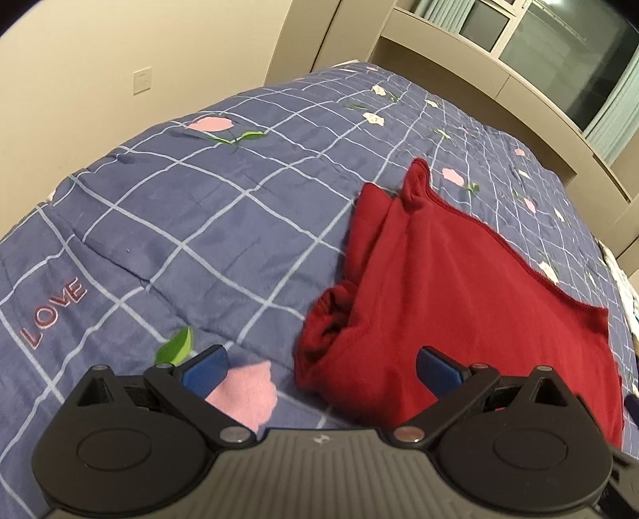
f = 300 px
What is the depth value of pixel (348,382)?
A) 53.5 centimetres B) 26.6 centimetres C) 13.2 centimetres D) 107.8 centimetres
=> C
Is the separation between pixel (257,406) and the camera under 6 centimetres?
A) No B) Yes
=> A
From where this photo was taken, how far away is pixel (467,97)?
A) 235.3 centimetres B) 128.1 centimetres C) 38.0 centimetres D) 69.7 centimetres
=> B
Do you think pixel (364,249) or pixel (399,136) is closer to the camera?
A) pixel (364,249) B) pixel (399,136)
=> A
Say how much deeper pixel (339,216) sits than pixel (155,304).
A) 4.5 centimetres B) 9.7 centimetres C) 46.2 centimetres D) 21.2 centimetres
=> B
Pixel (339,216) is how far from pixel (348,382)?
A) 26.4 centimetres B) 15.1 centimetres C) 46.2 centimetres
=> B
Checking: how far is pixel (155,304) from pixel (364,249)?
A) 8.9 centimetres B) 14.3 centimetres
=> B
